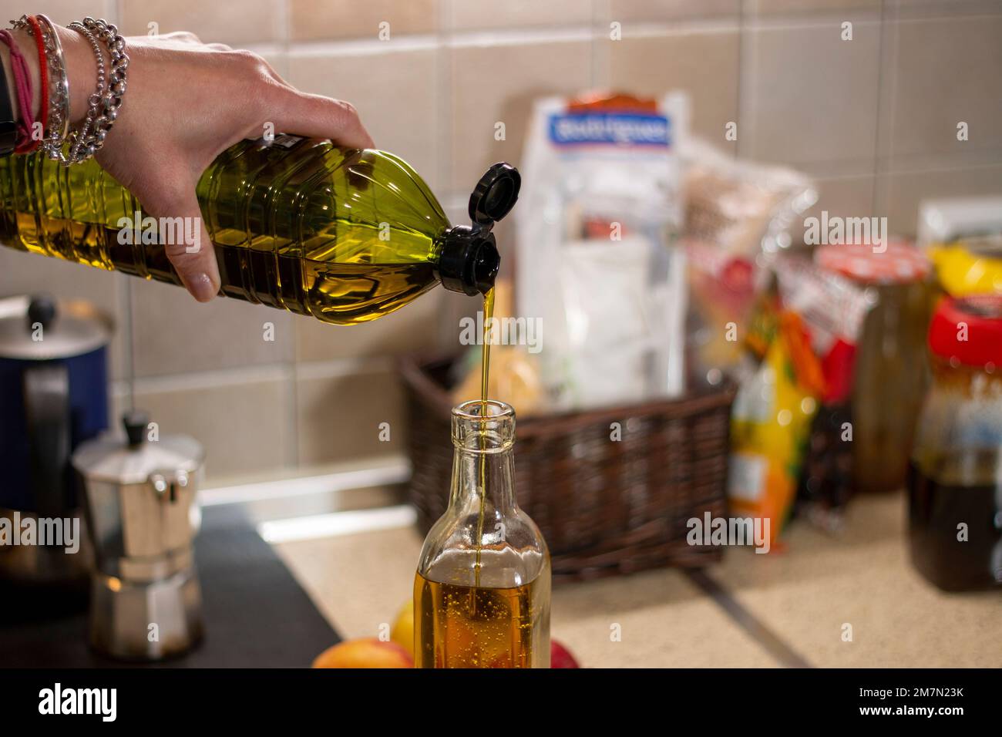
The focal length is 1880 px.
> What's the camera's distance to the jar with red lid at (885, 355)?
As far as I can tell, the jar with red lid at (885, 355) is 4.8 feet from the camera.
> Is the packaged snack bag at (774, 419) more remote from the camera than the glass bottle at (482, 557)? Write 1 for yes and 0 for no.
1
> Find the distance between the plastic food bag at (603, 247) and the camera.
The camera's distance to the plastic food bag at (603, 247) comes out to 4.4 feet.
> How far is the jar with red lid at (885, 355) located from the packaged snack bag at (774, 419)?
distance from the jar with red lid at (885, 355) to the packaged snack bag at (774, 419) is roughly 0.5 feet
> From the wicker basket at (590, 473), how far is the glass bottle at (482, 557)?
The direct distance between the wicker basket at (590, 473) and the glass bottle at (482, 557) works out to 1.2 feet.
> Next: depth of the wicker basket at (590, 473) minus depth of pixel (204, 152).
Subtracting the depth of pixel (204, 152) from that of the wicker basket at (590, 473) gives 1.2 feet.
